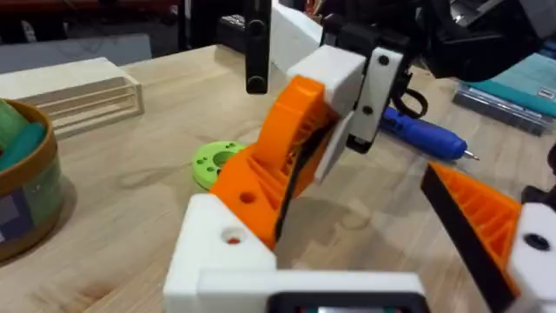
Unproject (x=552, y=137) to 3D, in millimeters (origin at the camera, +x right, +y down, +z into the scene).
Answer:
(587, -47, 671)

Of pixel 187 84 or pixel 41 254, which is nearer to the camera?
pixel 41 254

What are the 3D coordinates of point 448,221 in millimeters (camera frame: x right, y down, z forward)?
(81, 29, 147)

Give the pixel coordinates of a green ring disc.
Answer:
(213, 161)

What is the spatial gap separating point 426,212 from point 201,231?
0.392m

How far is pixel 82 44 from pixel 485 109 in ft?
4.824

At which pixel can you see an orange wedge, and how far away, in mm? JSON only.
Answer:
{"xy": [486, 218], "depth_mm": 130}

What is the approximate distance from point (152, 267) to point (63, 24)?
1.410 m

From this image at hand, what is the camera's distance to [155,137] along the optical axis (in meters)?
0.457

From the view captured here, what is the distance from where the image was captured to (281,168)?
15.1 cm

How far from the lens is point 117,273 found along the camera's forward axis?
291 mm

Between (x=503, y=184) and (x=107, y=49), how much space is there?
1.518 meters

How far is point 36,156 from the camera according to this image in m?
0.258

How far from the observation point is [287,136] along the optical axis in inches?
6.14

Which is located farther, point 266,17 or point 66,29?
point 66,29

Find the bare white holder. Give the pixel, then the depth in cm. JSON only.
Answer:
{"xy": [228, 253], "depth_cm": 9.9}

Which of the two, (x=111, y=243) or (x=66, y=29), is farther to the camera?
(x=66, y=29)

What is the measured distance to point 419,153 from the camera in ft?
1.769

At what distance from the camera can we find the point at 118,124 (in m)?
0.468

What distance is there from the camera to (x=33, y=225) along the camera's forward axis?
10.99 inches
